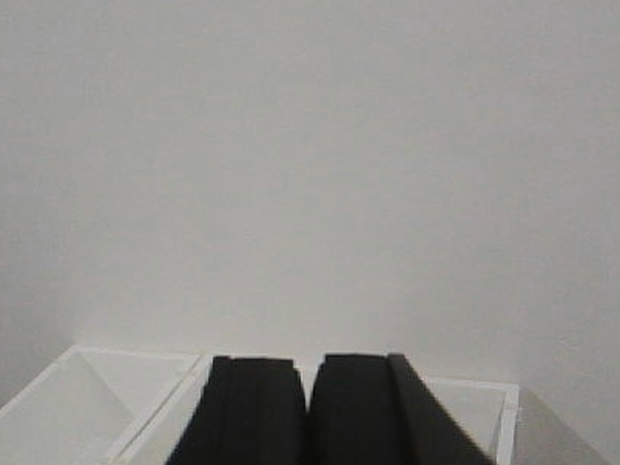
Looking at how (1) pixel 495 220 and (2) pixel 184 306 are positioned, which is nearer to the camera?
(1) pixel 495 220

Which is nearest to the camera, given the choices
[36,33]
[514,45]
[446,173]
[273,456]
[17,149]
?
[273,456]

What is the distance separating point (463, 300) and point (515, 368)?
8.1 cm

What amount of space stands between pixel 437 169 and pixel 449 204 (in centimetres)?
3.4

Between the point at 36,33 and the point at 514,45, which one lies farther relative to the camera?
the point at 36,33

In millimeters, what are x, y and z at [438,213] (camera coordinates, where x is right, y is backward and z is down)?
(116, -686, -16)

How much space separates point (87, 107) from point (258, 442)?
2.341 ft

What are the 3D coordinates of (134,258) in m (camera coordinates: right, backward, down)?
(-0.185, -0.806, 0.028)

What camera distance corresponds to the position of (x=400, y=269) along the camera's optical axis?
718 millimetres

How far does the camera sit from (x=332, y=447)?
9.4 cm

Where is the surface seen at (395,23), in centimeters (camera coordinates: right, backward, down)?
(7.2, -63.7, -17.5)

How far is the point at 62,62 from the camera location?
748 mm

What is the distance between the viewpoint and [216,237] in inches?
30.17

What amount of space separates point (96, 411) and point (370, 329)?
33.7cm

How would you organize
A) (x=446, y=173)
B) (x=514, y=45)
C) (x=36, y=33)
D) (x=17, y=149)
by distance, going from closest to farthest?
1. (x=514, y=45)
2. (x=446, y=173)
3. (x=36, y=33)
4. (x=17, y=149)

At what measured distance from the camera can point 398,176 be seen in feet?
2.249

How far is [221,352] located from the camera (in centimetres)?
81.2

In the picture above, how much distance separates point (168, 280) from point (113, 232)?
77 millimetres

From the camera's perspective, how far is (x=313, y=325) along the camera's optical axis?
77.1 cm

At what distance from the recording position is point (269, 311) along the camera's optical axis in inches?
30.73

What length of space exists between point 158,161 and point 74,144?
94 millimetres

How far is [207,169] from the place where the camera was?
74.2 centimetres

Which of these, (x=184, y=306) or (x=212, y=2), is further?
(x=184, y=306)
